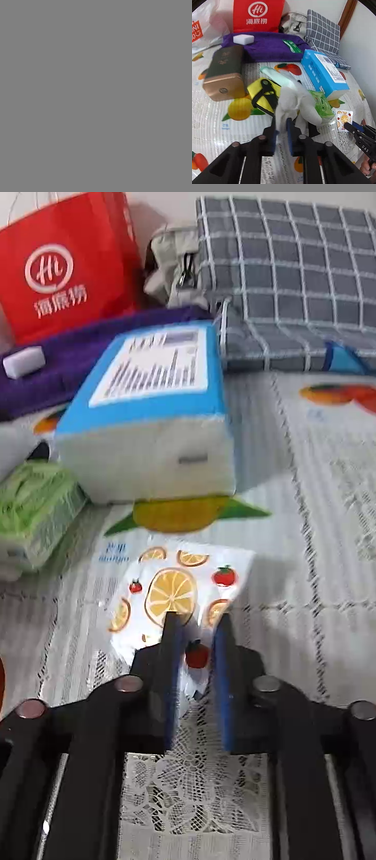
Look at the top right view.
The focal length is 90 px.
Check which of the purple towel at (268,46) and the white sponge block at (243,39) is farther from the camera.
the purple towel
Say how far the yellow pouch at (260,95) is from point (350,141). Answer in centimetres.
about 26.2cm
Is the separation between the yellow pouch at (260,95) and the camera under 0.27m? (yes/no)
yes
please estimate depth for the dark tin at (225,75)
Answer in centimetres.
about 11.7cm
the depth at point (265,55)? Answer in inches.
about 9.0in
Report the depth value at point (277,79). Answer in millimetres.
about 153mm
